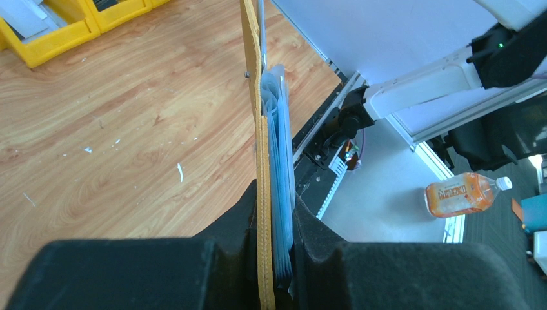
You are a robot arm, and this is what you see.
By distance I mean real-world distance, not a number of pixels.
Estimate the distance that separates the spot at pixel (180,124) and the spot at pixel (325,201).
Answer: It's about 13 in.
Estimate the distance that separates the spot at pixel (50,237) and the spot at pixel (73,118).
Answer: It's about 7 in.
Estimate the distance that separates the spot at pixel (197,117) and the spot at pixel (9,149).
Answer: It's about 10 in.
Which object has the greater depth, the spot at pixel (73,118) or the spot at pixel (486,237)?
Answer: the spot at pixel (486,237)
Need depth of the spot at pixel (325,201) from the camera.
Answer: The spot at pixel (325,201) sits about 24 in away.
How much farther than the spot at pixel (50,237) is the spot at pixel (197,117) from the camera?
Answer: Estimated 7 in.
What's the camera depth reading for the spot at pixel (180,124)?
Answer: I'd estimate 20 in.
What distance separates the spot at pixel (9,149) from the camera?
Answer: I'd say 14 in.
